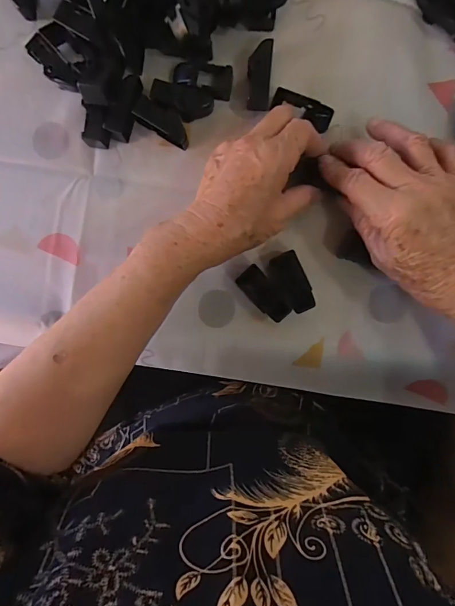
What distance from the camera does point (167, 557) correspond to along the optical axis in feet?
0.68

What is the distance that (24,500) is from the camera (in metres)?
0.24

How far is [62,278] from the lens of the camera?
1.118ft

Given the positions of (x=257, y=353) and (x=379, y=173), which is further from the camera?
(x=257, y=353)

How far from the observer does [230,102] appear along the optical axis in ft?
1.09

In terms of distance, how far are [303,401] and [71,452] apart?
9.38 inches

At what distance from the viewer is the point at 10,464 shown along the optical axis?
0.24m

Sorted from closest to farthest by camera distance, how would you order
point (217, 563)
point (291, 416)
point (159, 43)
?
point (217, 563) → point (159, 43) → point (291, 416)

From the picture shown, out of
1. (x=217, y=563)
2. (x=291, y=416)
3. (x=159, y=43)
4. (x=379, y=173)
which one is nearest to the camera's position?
(x=217, y=563)

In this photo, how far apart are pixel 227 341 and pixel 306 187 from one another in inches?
5.76

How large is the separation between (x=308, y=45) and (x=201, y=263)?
0.21m

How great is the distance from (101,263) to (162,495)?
0.640 feet

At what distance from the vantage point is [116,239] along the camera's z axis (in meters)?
0.34

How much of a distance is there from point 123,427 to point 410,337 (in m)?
0.30

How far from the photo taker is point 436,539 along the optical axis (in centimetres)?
41.1

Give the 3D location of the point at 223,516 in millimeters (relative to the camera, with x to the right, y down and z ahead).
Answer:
(-2, 130, 237)

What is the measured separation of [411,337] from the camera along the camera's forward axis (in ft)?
1.10

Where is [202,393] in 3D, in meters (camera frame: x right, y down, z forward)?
(-0.026, 0.093, 0.401)

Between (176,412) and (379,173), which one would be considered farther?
(176,412)

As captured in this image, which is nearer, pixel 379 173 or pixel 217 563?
pixel 217 563

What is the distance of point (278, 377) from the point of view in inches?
13.95

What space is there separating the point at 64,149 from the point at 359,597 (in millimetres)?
376

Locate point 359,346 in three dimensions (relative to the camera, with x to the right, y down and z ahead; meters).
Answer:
(0.114, 0.038, 0.337)
